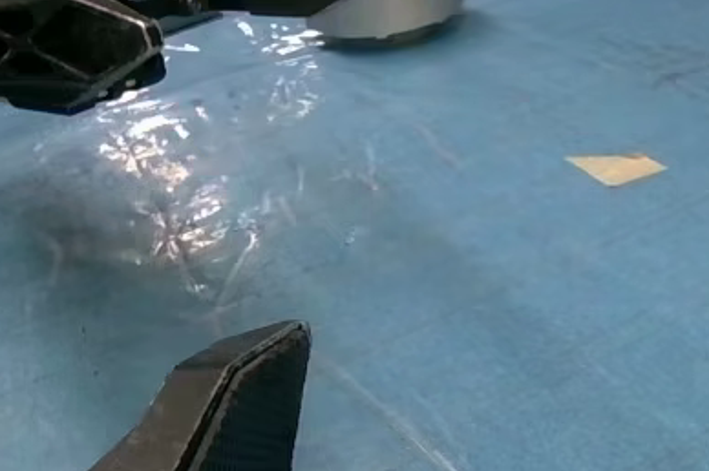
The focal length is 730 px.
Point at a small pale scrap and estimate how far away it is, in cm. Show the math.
Pixel: (636, 167)
Endpoints: (584, 171), (666, 168)
Apparent size = √((666 - 584)² + (171 - 168)²) = 82 px
Real size ≈ 3.0 cm
Depth = focal length · real size / apparent size = 730 · 3.0 / 82 = 26.7 cm
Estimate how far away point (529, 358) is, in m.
0.195
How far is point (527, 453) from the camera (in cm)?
17.1
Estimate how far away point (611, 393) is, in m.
0.183
